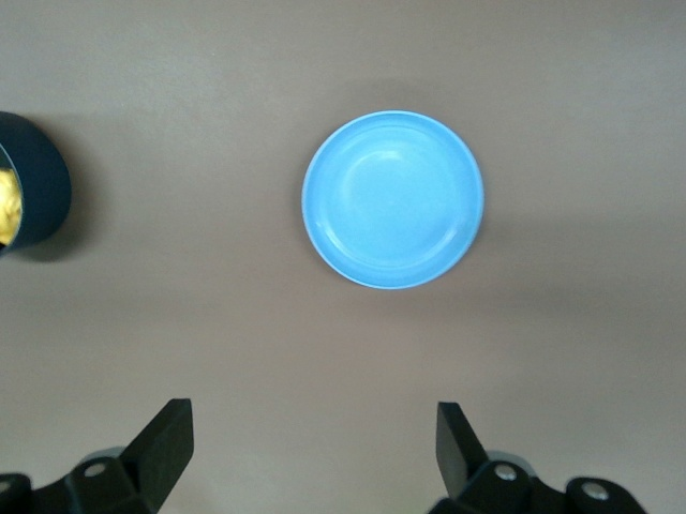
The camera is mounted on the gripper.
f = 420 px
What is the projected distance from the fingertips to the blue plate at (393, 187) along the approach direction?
~32.4 cm
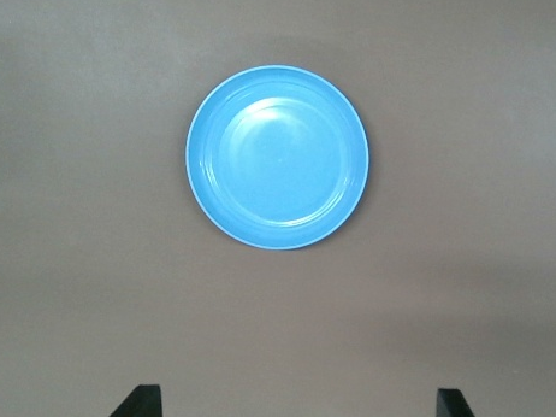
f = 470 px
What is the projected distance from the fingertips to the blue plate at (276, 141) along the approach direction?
~37.3 cm
